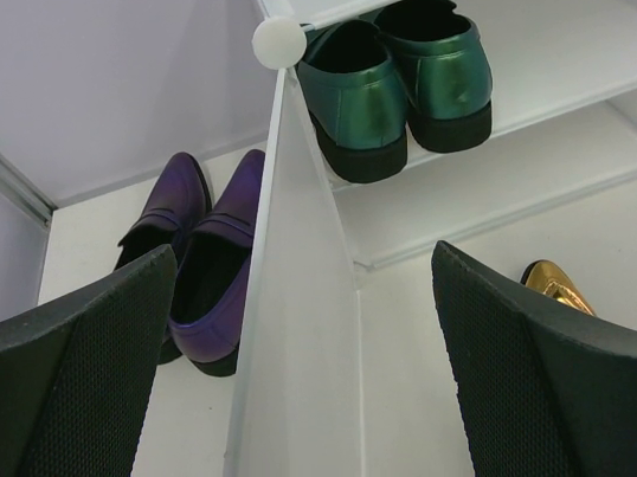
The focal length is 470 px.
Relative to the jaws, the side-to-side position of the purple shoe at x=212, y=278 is 10 cm left.
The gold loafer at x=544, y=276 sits 39 cm from the gripper's fingertips.
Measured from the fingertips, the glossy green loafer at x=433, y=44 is 29 cm away.
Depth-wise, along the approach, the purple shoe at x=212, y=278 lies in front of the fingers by 18 cm.
